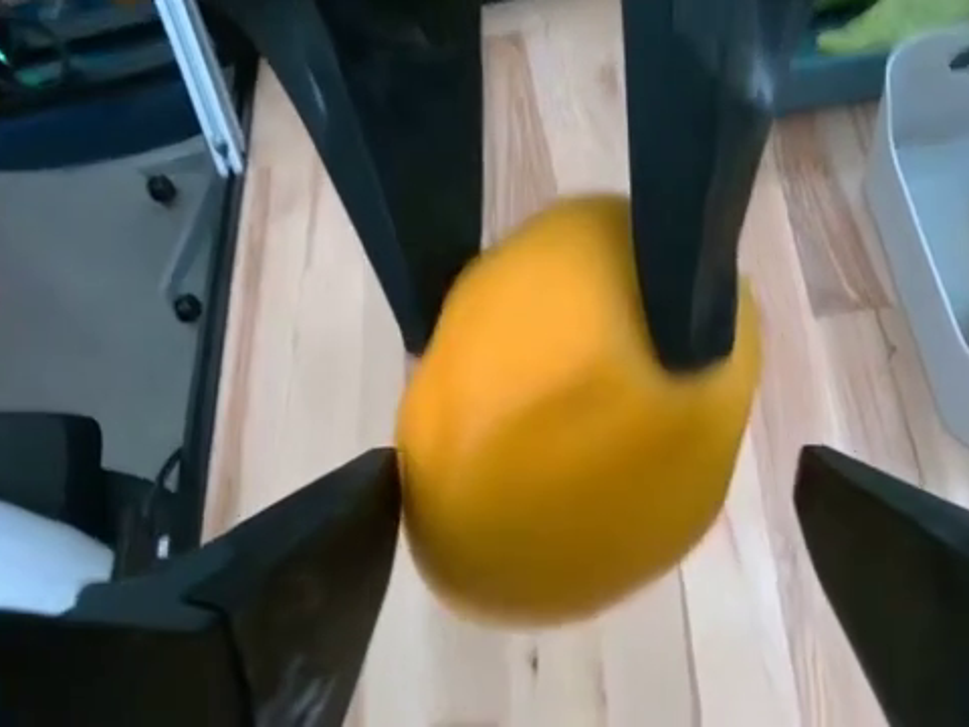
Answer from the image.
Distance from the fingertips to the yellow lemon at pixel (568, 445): 25 mm.
